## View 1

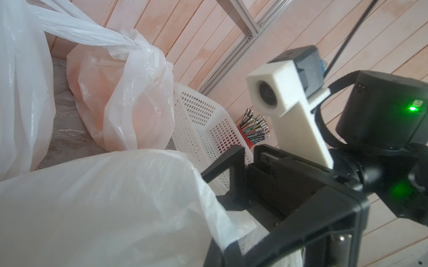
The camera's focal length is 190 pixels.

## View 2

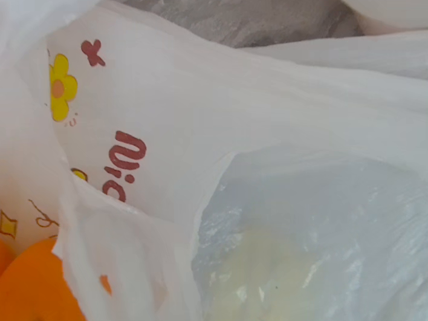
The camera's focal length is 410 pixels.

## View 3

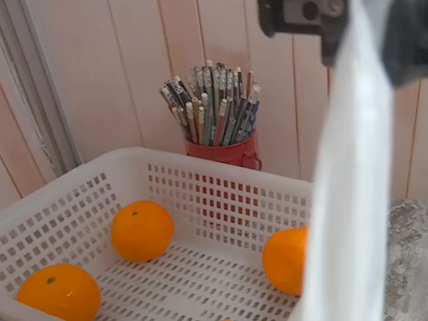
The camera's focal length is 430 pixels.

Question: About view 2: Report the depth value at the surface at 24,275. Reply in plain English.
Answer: The camera sees the surface at 24,275 at a depth of 206mm.

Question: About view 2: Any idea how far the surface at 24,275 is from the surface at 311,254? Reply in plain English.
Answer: A string stretched from the surface at 24,275 to the surface at 311,254 would measure 157mm.

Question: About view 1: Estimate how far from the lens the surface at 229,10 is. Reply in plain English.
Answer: From where the picture was taken, the surface at 229,10 is about 642mm away.

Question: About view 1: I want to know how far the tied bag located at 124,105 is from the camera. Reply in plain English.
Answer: Along the camera's viewing axis, the tied bag located at 124,105 is 296mm out.

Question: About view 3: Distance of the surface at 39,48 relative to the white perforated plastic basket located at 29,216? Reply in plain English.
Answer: The actual distance between the white perforated plastic basket located at 29,216 and the surface at 39,48 is close to 297mm.

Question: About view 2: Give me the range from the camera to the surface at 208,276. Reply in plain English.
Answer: Along the camera's viewing axis, the surface at 208,276 is 240mm out.

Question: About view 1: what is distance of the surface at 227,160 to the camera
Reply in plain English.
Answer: Along the camera's viewing axis, the surface at 227,160 is 163mm out.

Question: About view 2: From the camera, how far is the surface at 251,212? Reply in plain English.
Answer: The depth of the surface at 251,212 is 243mm.

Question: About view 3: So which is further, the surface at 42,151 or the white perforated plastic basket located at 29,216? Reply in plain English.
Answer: Comparing the surface at 42,151 with the white perforated plastic basket located at 29,216, the object at greater depth is the surface at 42,151.

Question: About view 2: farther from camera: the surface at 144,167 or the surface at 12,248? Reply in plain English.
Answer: As for the surface at 144,167 and the surface at 12,248, the farther away is the surface at 12,248.

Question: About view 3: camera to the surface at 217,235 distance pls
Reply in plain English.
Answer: Relative to the camera, the surface at 217,235 sits at a depth of 576mm.

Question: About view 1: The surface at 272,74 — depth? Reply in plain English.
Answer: Seen from the camera, the surface at 272,74 lies at a depth of 107mm.

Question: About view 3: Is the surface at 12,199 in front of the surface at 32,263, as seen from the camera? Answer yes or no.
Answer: no

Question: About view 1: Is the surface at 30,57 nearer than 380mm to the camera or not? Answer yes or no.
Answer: yes

